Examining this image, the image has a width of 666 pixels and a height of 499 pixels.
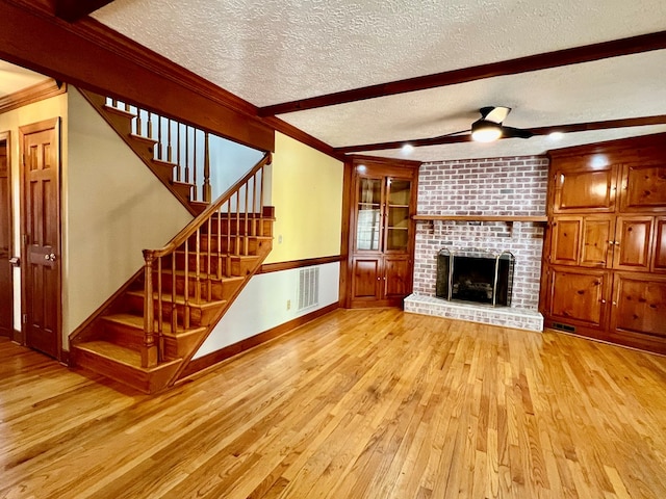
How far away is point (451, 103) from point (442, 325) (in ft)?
9.48

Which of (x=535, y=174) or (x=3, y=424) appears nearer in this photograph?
(x=3, y=424)

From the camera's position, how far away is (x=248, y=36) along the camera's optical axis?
1.91 metres

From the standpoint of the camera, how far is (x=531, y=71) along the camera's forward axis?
214cm

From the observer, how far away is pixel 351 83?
2520 millimetres

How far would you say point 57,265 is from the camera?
2818 millimetres

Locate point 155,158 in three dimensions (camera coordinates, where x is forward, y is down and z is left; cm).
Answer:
(365, -103, 201)

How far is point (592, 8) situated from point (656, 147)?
3.03 meters

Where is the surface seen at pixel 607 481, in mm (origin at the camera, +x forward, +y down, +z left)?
(1709, 1233, -1453)

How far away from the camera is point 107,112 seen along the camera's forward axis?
9.64ft

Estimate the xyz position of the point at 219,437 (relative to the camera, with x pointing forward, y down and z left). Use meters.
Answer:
(1.97, 1.15, 0.70)

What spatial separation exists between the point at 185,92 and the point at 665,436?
409 centimetres

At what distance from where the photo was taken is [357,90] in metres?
2.62

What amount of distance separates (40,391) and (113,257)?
1197 millimetres

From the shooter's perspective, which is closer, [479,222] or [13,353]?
[13,353]

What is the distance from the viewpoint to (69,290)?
278 centimetres

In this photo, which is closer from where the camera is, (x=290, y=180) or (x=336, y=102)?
(x=336, y=102)

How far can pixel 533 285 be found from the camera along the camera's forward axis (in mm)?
4660

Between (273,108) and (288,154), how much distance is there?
2.43 feet

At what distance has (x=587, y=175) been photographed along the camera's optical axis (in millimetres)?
4078

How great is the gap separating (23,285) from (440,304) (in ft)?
16.5

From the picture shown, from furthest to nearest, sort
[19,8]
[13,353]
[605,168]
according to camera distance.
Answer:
1. [605,168]
2. [13,353]
3. [19,8]

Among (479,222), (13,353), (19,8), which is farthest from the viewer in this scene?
(479,222)
